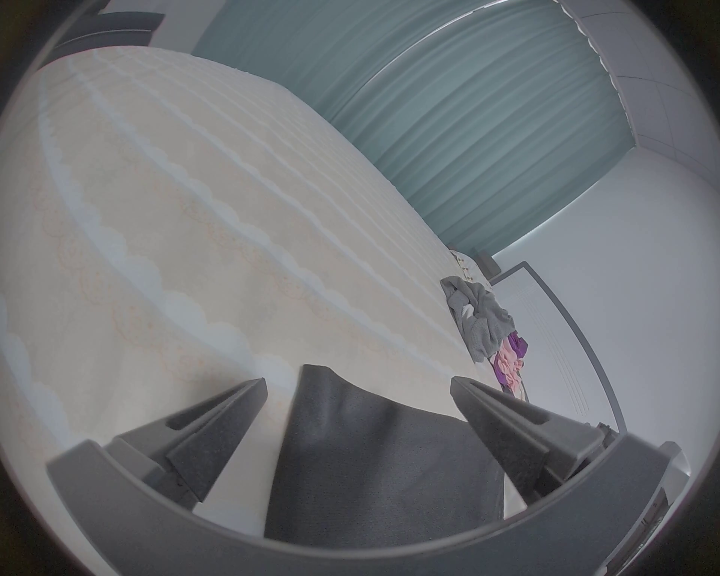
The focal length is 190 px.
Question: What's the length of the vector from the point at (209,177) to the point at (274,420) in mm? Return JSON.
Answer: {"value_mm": 184}

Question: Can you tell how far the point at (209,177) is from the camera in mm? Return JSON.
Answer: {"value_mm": 124}

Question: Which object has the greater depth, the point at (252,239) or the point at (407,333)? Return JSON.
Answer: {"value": "point at (407,333)"}

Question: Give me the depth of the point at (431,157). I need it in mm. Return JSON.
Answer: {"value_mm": 1161}

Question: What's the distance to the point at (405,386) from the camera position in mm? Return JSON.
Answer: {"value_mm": 169}

